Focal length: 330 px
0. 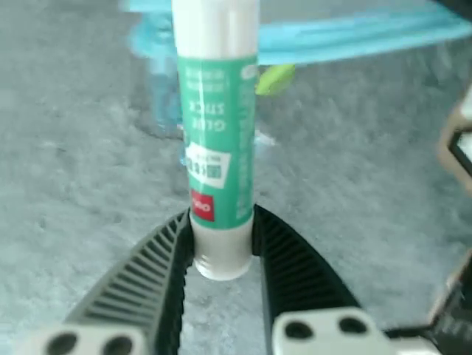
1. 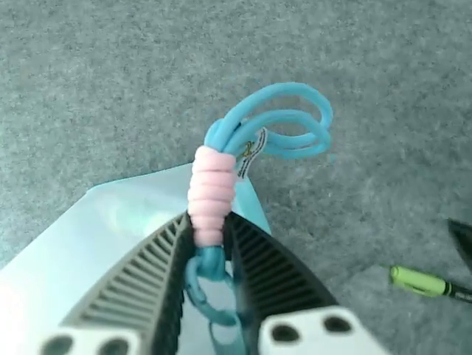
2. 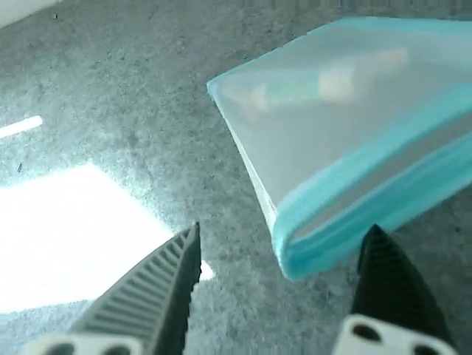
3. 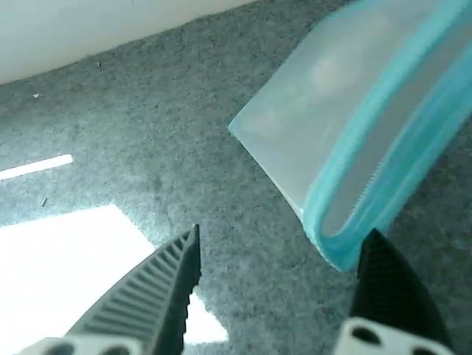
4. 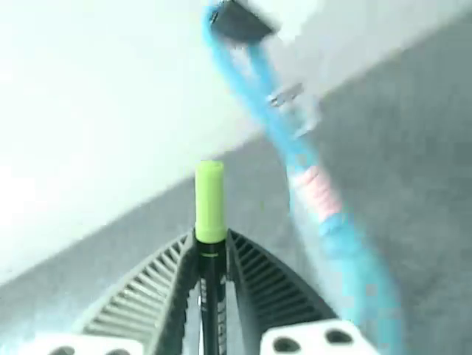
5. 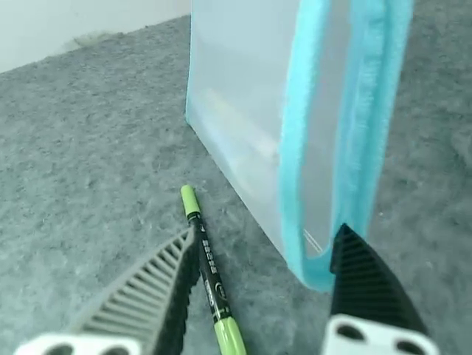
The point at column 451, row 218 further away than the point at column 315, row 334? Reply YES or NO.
YES
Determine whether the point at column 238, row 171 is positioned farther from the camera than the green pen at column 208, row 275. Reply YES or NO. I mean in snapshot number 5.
YES
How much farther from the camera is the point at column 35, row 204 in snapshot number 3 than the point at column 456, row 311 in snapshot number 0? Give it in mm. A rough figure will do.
101 mm
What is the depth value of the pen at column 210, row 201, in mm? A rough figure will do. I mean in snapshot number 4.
119 mm
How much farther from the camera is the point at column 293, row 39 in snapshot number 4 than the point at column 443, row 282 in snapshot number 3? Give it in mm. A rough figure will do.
299 mm
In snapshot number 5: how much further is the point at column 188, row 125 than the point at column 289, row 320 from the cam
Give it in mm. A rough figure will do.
104 mm
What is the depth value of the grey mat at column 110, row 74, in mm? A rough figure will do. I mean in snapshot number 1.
303 mm
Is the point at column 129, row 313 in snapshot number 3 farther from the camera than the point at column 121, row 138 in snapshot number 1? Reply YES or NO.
NO
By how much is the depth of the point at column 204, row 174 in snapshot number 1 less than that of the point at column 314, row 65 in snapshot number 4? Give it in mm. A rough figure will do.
427 mm
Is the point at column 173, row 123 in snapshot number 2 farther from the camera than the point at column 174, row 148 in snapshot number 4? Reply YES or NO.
NO
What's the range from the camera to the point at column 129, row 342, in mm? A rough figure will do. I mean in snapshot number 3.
72 mm
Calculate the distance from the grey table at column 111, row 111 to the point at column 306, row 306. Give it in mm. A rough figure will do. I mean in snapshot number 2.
246 mm
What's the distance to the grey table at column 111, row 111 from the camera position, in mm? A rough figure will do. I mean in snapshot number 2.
323 mm
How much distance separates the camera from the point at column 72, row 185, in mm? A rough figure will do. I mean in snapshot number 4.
507 mm
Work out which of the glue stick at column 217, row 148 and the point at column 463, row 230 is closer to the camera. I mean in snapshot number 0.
the glue stick at column 217, row 148
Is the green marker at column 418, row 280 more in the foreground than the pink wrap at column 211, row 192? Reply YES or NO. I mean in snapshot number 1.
NO
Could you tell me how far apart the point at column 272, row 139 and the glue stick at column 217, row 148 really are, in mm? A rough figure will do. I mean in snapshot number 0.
166 mm
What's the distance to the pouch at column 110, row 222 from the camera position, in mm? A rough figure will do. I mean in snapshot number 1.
267 mm
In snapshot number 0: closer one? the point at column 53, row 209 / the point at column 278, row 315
the point at column 278, row 315
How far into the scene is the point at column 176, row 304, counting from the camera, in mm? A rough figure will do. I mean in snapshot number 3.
91 mm
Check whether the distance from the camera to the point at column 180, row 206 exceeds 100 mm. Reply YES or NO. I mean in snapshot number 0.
YES
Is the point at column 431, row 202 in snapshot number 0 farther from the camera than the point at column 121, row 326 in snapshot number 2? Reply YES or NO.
YES
